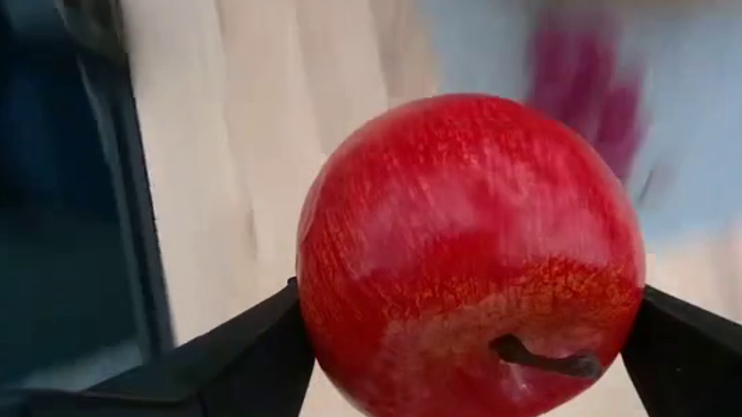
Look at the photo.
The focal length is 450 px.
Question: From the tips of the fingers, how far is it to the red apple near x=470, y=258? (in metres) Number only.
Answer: 0.035

